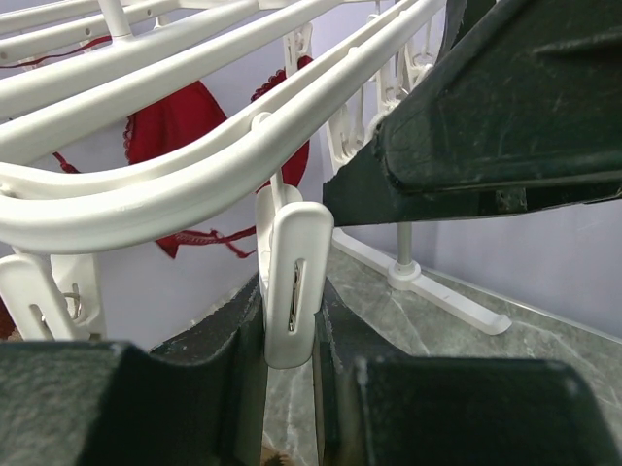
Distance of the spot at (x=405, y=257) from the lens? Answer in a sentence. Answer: Relative to the camera, the spot at (x=405, y=257) sits at a depth of 64.0 centimeters.
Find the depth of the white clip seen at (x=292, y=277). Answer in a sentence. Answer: From where the picture was taken, the white clip seen at (x=292, y=277) is about 9.9 centimeters away.
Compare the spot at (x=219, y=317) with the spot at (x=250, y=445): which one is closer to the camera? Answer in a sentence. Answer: The spot at (x=219, y=317) and the spot at (x=250, y=445) differ in depth, and the closer of them is the spot at (x=250, y=445).
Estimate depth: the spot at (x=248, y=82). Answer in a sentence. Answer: The distance from the camera to the spot at (x=248, y=82) is 58.9 centimeters.
